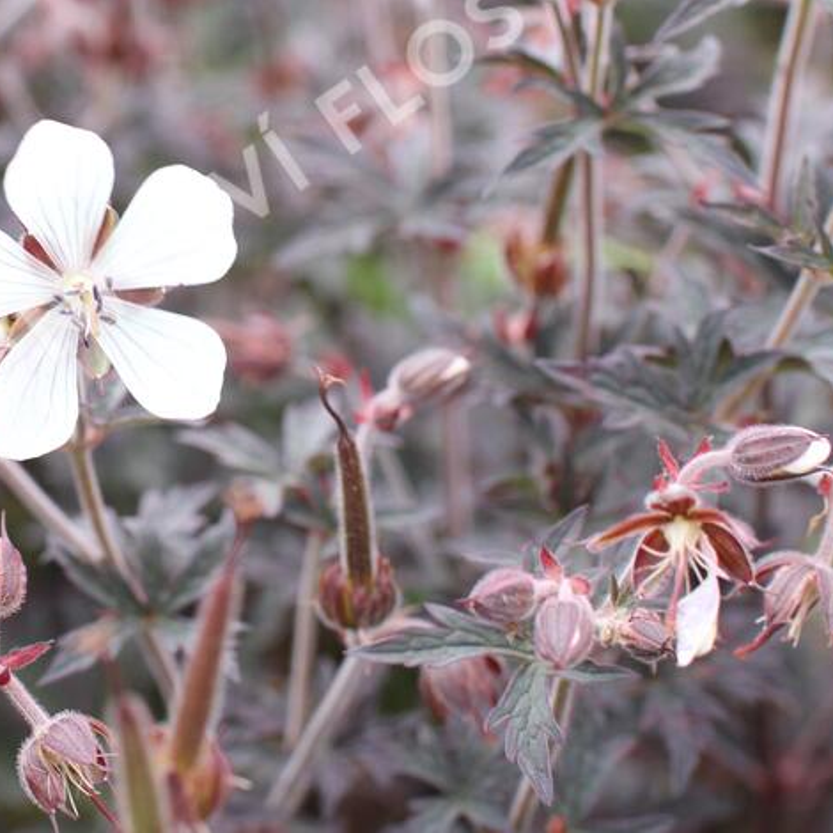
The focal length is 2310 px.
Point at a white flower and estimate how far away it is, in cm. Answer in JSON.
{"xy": [82, 288], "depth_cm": 27.1}
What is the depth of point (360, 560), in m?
0.276
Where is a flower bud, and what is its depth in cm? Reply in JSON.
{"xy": [64, 762], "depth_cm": 25.7}
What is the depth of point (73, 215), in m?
0.268
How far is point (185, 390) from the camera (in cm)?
26.4
